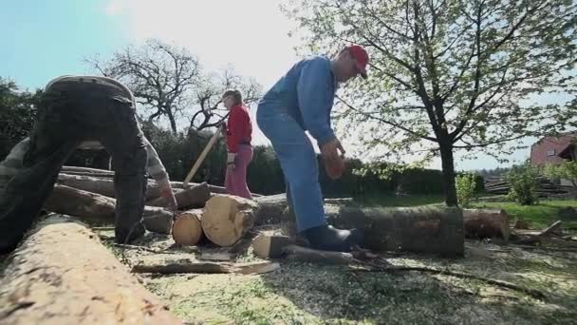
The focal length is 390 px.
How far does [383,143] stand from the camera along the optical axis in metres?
8.48

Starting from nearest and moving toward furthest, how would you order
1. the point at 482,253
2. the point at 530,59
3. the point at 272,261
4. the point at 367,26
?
the point at 272,261 → the point at 482,253 → the point at 530,59 → the point at 367,26

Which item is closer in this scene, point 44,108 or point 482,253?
point 44,108

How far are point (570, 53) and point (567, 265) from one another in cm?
452

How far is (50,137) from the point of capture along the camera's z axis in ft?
9.27

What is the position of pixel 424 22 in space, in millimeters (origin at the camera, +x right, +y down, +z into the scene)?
(2739, -2816, 7750)

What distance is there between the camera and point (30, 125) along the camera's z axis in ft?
37.5

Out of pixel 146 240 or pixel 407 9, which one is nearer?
pixel 146 240

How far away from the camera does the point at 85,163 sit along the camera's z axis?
456 inches

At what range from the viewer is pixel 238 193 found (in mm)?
5312

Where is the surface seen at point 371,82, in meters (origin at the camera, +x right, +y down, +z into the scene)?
(1.81, -1.74, 8.38)

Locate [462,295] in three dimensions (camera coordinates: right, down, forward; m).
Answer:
(0.96, 0.73, 2.13)

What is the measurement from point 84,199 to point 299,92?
2.91 meters

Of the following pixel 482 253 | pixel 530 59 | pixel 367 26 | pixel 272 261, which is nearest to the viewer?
pixel 272 261

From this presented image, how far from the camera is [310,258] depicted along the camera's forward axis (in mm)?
2738

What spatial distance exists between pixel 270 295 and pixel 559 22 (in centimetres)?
718

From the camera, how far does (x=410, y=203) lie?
48.5 feet

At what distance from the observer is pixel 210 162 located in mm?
13406

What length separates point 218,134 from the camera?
635 cm

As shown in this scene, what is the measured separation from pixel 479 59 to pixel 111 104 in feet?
20.7

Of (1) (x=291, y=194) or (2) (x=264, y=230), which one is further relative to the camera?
(2) (x=264, y=230)

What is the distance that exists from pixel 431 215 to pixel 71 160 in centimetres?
1125

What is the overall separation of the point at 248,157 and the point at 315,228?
2.80 meters
